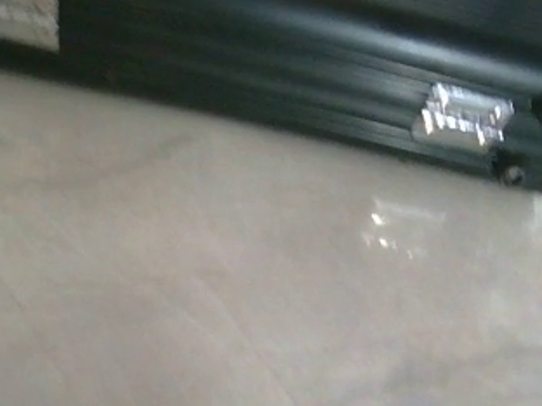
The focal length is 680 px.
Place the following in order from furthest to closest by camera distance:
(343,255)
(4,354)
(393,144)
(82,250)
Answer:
1. (393,144)
2. (343,255)
3. (82,250)
4. (4,354)

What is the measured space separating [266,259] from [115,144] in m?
0.075

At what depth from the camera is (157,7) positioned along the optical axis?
24.4cm

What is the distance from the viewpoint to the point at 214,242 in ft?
0.802

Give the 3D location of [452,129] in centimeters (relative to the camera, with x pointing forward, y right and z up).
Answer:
(27.2, 7.0, 2.8)

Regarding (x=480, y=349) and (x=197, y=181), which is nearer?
(x=480, y=349)

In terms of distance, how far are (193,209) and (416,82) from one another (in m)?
0.094

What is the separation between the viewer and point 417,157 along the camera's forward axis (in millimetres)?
286

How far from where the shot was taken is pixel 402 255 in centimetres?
26.0

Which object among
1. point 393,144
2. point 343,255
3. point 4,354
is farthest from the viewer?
point 393,144

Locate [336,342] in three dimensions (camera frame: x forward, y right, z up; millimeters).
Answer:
(227, 22, -47)

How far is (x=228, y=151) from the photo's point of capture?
0.909ft

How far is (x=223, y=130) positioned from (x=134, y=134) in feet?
0.119

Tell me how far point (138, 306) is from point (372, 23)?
0.419 ft

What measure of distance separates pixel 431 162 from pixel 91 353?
0.160m

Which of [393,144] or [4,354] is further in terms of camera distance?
[393,144]

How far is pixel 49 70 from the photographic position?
0.882ft

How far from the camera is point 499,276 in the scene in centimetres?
26.5

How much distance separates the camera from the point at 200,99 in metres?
0.275

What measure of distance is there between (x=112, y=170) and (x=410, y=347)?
12.6 centimetres

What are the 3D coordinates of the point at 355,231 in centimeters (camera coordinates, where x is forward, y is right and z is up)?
(26.3, 3.2, -1.1)

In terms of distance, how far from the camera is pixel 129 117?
0.913 ft

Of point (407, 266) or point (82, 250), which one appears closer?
point (82, 250)
